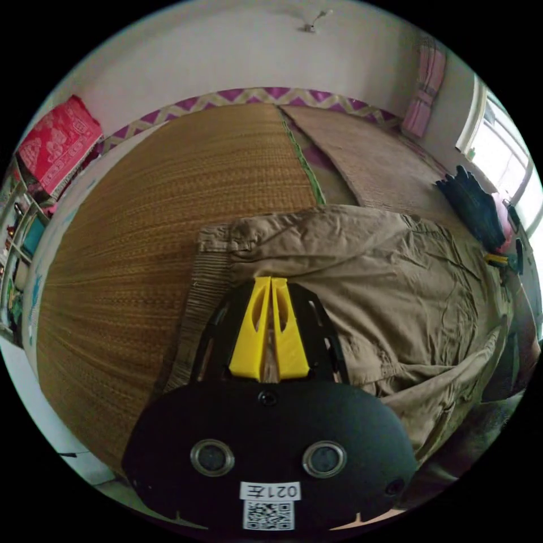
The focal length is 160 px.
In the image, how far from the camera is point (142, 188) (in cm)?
34.7

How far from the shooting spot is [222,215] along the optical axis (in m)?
0.29

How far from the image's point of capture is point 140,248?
0.865 feet

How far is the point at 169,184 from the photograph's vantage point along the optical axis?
34.5cm

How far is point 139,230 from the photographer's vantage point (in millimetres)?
283
